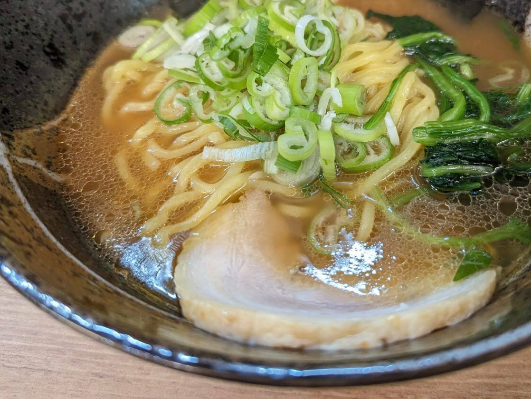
### From where this photo was taken, how far away is the chashu pork slice, in cm? A rough figure will do. Return JSON.
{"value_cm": 17}

